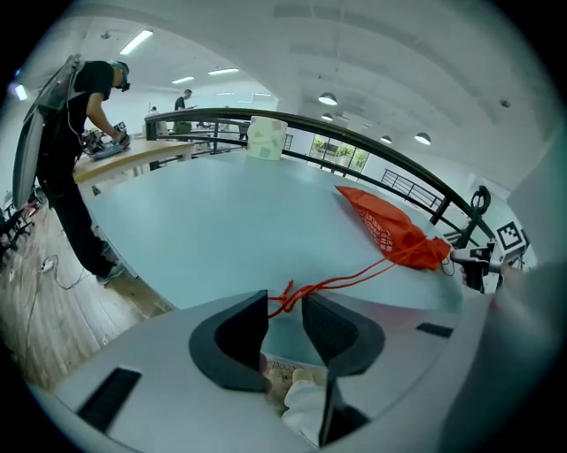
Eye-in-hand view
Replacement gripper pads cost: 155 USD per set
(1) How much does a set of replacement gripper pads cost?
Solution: 155 USD
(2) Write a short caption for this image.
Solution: Gripper reaching toward a red-orange pouch's cords
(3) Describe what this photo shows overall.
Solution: A wide fisheye view looks across a pale table in a bright indoor workspace, with dark gripper jaws in the foreground and a red-orange pouch with long cords on the table. A person in dark clothes with something worn on the head leans over a wooden table on the left, and another person is visible farther back. Lights hang from the white ceiling.
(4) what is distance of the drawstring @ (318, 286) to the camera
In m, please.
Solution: About 0.132 m.
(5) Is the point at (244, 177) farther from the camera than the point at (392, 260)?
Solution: Yes.
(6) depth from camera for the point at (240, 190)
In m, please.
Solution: About 0.268 m.
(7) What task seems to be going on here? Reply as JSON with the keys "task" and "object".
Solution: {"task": "handling the cords of a pouch with a gripper", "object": "red-orange drawstring pouch"}
